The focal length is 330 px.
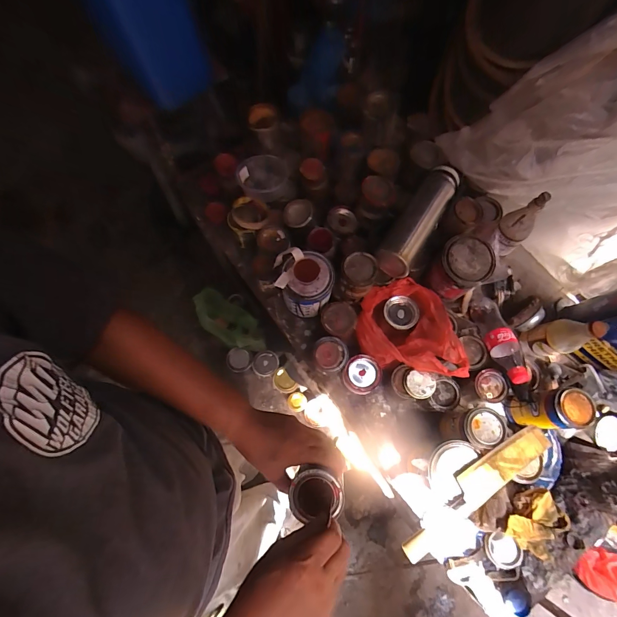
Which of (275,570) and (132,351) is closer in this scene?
(275,570)

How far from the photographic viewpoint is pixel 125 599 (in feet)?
0.84

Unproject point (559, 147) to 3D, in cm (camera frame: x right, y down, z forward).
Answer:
(50.2, -31.7, 65.7)

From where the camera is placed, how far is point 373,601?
3.634 ft

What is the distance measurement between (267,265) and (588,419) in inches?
25.81

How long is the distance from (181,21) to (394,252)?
685 mm

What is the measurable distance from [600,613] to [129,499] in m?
1.80

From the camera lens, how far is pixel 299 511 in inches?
15.83

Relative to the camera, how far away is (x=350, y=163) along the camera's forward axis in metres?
0.75

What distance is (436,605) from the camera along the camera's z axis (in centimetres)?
113.1

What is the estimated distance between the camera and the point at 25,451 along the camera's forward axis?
0.22m

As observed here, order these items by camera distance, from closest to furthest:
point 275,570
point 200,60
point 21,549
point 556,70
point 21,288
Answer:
point 21,549
point 21,288
point 275,570
point 556,70
point 200,60

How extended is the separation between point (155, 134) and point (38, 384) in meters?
0.99

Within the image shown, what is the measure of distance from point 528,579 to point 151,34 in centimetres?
135.6

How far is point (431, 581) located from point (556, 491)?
0.94m

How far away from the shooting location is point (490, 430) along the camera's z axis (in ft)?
1.74

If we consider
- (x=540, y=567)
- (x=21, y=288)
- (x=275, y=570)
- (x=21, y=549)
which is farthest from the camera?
(x=540, y=567)

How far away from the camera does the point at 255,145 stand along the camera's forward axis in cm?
84.0

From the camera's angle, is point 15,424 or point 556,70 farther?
point 556,70

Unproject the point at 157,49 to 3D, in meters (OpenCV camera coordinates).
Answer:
(-0.343, -0.589, 0.811)

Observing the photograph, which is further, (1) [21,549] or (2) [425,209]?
(2) [425,209]

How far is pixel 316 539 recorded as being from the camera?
31.9 centimetres

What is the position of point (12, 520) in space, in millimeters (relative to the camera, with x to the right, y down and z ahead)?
(-185, 134, 202)
